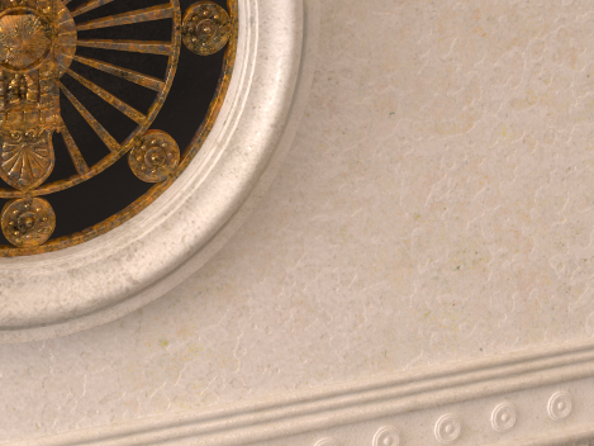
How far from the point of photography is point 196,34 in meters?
2.27

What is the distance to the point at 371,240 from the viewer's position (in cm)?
262

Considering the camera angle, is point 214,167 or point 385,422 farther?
point 385,422

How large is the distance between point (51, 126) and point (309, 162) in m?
0.58

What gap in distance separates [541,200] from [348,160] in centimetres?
54

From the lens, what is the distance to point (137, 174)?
234 centimetres

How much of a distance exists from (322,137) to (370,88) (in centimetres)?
15

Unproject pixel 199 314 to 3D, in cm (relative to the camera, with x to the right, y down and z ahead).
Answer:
(-22, 20, 251)

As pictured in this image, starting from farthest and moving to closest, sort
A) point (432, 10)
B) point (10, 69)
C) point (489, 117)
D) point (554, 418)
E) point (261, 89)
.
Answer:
point (554, 418) → point (489, 117) → point (432, 10) → point (261, 89) → point (10, 69)

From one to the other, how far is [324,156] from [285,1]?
16.4 inches

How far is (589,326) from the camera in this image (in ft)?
9.53

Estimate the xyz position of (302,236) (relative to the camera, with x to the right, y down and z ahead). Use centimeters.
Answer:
(1, 3, 255)

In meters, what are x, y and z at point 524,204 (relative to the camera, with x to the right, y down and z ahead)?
(0.56, -0.05, 2.75)

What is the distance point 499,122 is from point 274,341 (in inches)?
29.1

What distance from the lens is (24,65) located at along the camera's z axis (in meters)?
2.16

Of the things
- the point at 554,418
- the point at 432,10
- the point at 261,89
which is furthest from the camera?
the point at 554,418

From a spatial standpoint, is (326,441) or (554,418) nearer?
(326,441)

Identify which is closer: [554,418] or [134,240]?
[134,240]

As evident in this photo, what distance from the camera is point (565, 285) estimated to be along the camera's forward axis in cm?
285

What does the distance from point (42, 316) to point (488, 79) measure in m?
1.13

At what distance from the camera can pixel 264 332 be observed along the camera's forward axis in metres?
2.57

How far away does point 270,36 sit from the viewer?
2277 millimetres

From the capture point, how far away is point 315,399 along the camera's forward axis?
2.65 m
